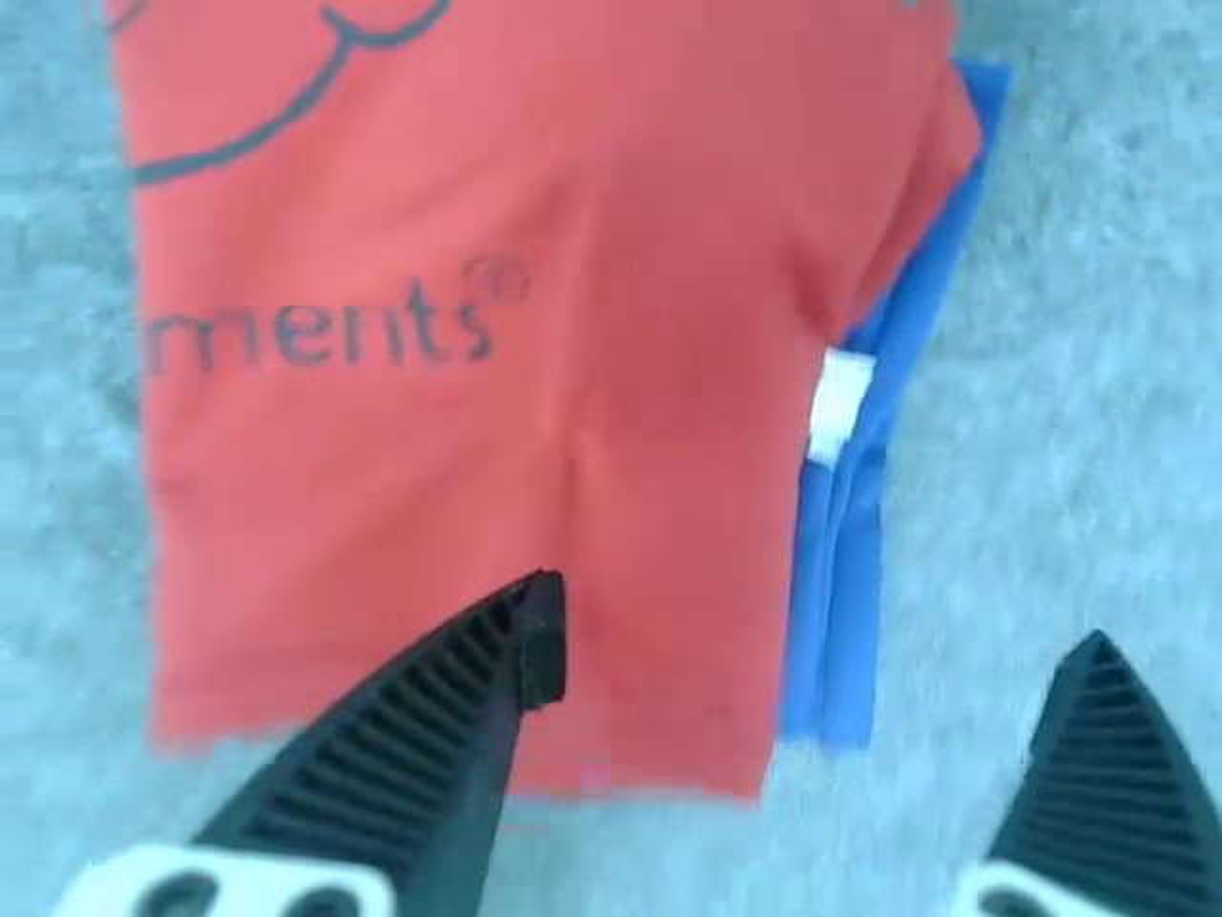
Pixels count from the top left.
Measured end to end, the small sewn label is approximately 23 mm.
In camera coordinates, the red cloth has a depth of 165 mm.
